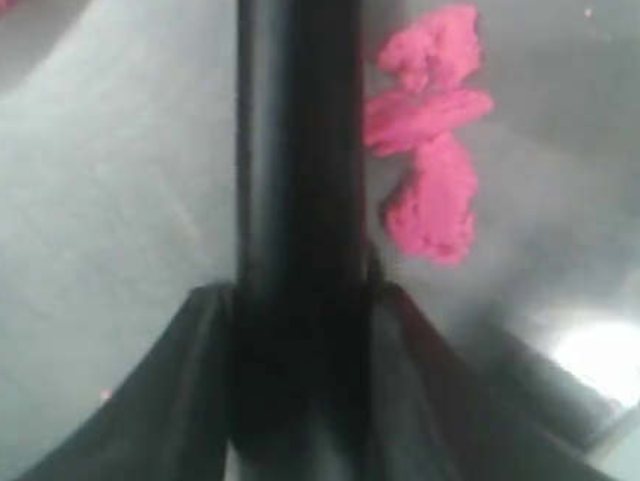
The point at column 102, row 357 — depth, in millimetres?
123 mm

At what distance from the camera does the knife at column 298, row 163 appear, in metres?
0.102 m

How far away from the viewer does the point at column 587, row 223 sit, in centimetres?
12.6 cm

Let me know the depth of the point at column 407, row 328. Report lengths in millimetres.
103 mm

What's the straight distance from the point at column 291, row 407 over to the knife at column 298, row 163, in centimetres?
3.5 cm

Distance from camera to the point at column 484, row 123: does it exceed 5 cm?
yes

